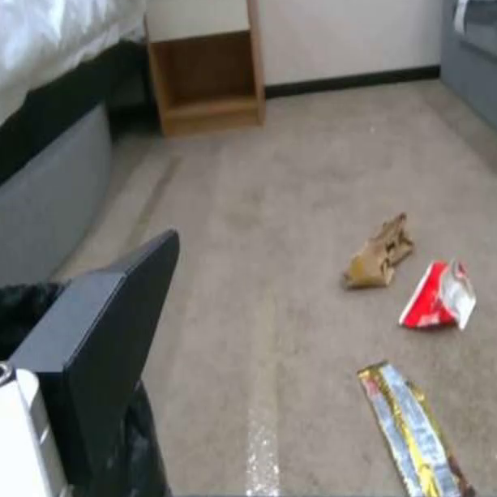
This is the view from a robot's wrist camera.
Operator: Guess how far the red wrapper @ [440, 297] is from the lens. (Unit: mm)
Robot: 666 mm
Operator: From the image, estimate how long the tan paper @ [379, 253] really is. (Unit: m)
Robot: 0.161 m
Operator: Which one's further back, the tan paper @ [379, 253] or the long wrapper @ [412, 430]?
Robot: the tan paper
